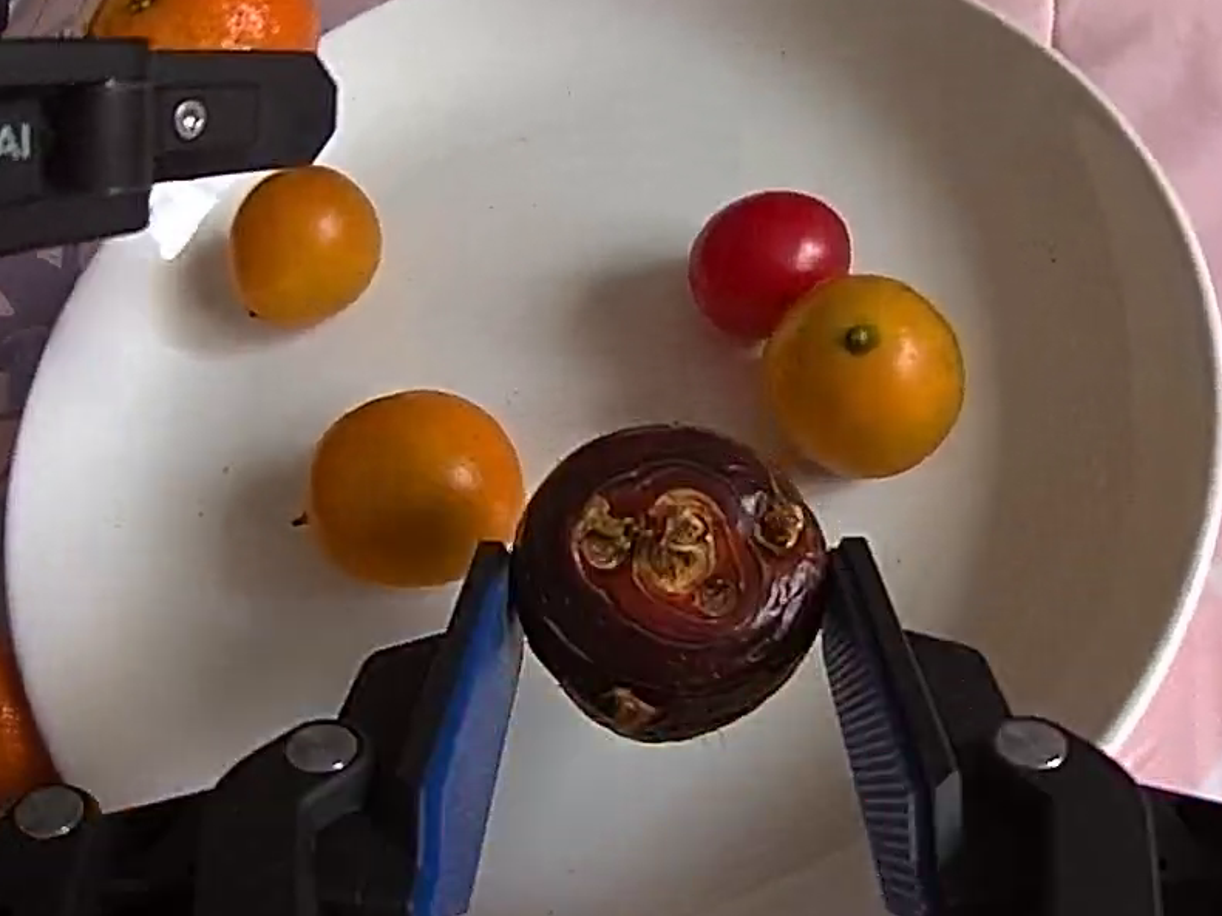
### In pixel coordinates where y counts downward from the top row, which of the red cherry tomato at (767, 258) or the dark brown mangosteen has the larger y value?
the dark brown mangosteen

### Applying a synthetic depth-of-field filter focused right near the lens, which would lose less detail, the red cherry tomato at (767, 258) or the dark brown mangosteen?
the dark brown mangosteen

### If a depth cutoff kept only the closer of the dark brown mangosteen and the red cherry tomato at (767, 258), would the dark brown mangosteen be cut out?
no

